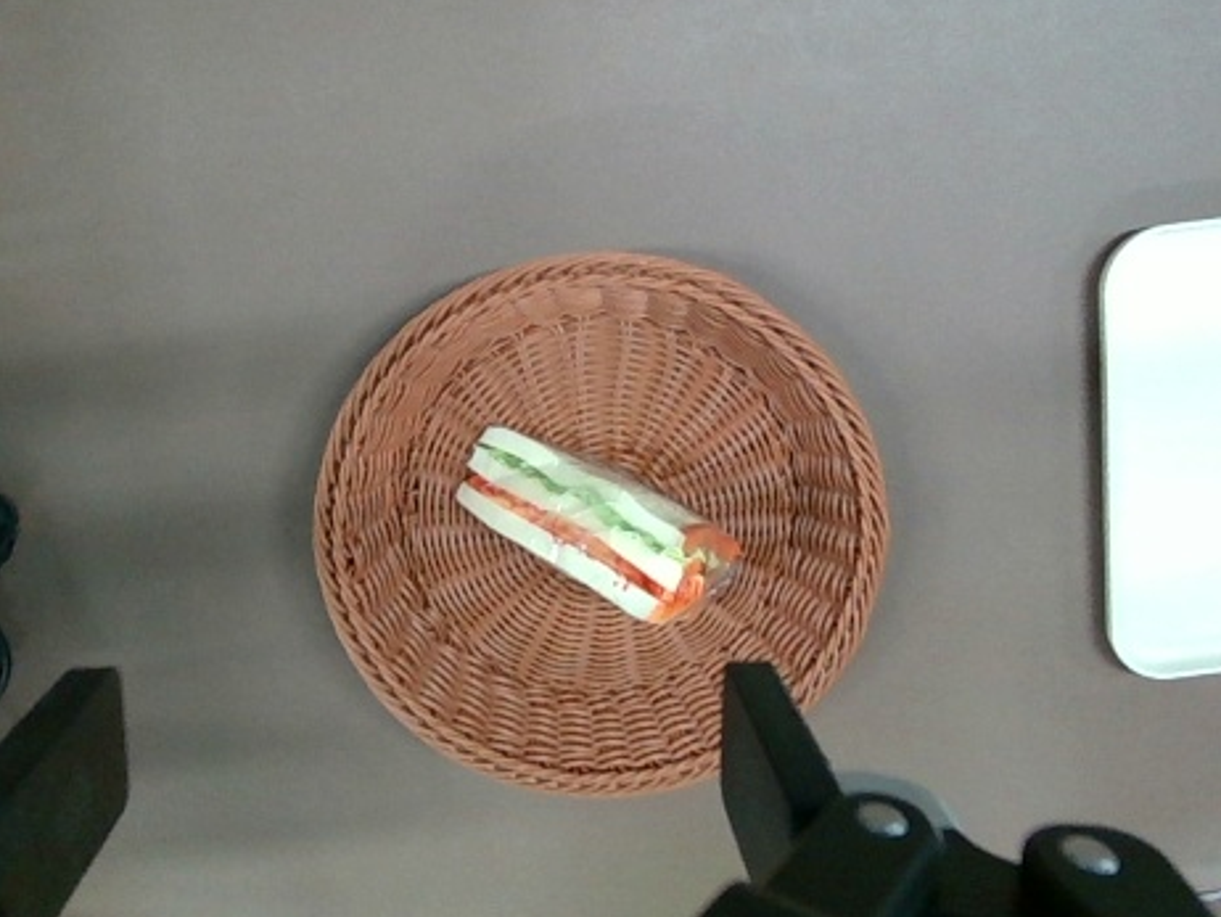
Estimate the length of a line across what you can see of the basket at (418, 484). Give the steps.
Real size ≈ 29.0 cm
Edges: (360, 673), (833, 368)
Size in pixels = √((833 − 360)² + (673 − 368)²) = 563 px
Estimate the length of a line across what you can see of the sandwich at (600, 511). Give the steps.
Real size ≈ 5.2 cm
Edges: (565, 571), (622, 476)
Size in pixels = √((622 − 565)² + (571 − 476)²) = 111 px
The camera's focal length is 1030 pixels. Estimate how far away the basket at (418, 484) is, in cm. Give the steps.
Distance from the camera = focal length × real size / size in pixels = 1030 × 29.0 / 563 = 53.1 cm
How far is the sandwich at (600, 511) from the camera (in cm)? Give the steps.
Distance from the camera = focal length × real size / size in pixels = 1030 × 5.2 / 111 = 48.3 cm
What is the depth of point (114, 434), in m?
0.57
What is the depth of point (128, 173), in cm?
54.1
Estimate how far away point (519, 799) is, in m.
0.61
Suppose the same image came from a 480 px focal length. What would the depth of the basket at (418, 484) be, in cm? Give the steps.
Distance from the camera = focal length × real size / size in pixels = 480 × 29.0 / 563 = 24.7 cm
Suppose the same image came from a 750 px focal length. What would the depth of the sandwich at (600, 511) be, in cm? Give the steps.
Distance from the camera = focal length × real size / size in pixels = 750 × 5.2 / 111 = 35.1 cm
